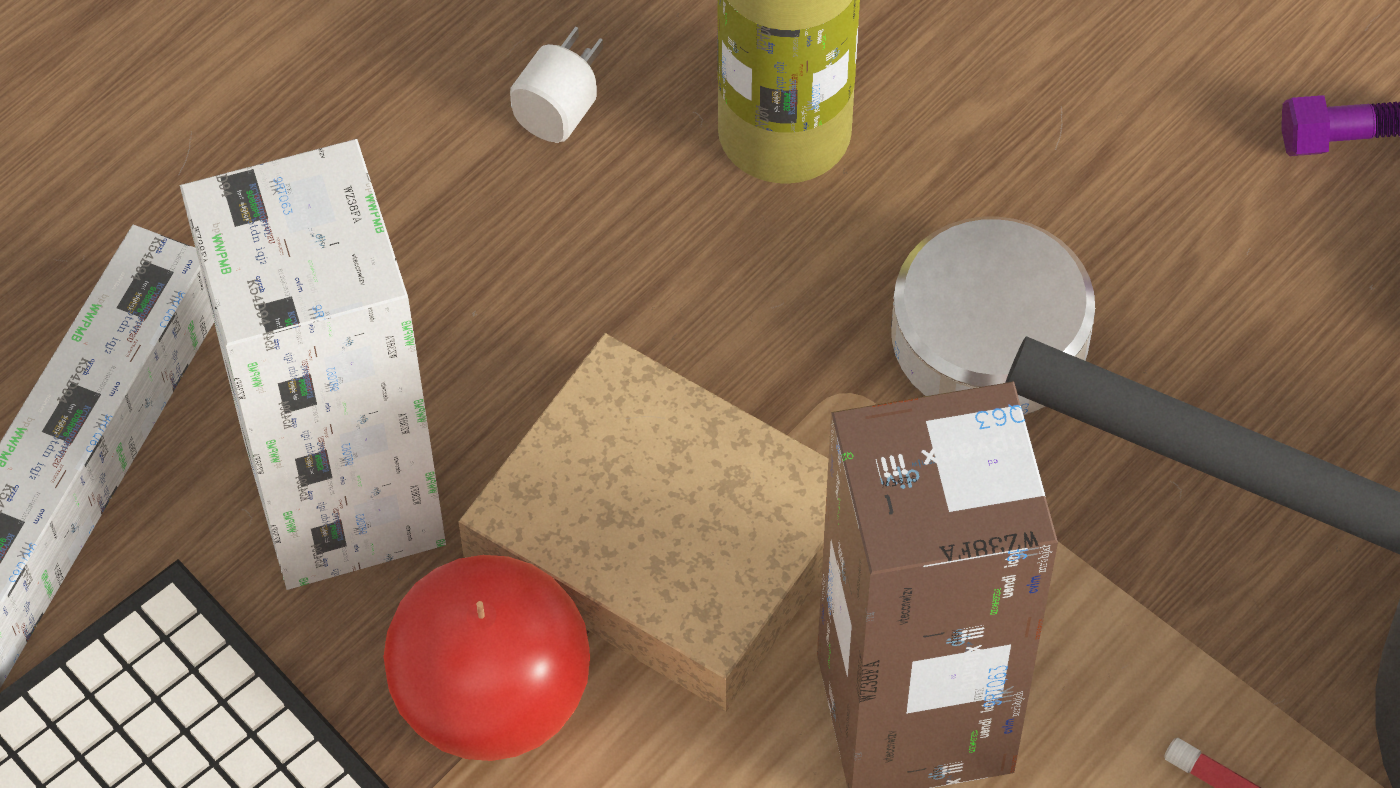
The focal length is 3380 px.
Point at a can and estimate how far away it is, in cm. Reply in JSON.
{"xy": [987, 303], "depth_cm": 142.4}
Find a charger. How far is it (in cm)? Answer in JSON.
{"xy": [555, 90], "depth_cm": 147.8}
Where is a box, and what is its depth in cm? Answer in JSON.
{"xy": [932, 586], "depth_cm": 119.0}
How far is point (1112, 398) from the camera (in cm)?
128.2
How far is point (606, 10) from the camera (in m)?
1.544
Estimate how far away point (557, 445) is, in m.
1.392
